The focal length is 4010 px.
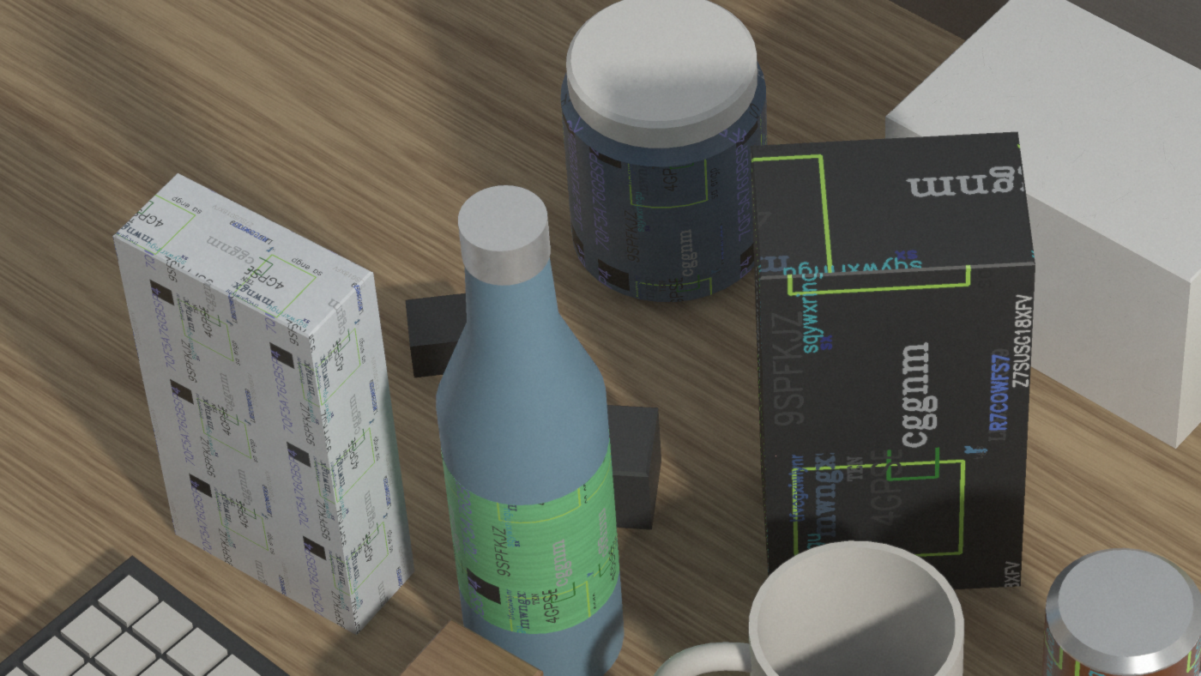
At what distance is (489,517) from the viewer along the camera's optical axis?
4.653 feet

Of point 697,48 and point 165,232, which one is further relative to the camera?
point 697,48

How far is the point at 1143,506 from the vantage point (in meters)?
1.54

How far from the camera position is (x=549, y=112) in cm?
169.5

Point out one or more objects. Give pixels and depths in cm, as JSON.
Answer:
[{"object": "jar", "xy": [662, 147], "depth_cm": 155.1}, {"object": "box", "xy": [896, 348], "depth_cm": 141.2}]

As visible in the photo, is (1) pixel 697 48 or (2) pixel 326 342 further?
(1) pixel 697 48

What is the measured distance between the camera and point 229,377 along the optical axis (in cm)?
144.3

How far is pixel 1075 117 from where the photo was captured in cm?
154.2

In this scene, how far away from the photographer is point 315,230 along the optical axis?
1.66 meters

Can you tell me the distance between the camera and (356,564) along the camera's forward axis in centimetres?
149.3

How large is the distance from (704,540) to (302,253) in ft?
0.72

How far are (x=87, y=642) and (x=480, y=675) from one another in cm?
15.7

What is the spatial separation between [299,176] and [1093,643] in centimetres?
48.1

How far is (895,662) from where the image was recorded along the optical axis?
1.48 meters

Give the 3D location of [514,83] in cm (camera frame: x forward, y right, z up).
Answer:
(170.8, -3.7, 10.8)

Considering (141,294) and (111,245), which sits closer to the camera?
(141,294)

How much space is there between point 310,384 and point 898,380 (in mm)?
208

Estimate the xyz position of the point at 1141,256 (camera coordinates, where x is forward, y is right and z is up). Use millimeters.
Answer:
(1495, 201, 31)
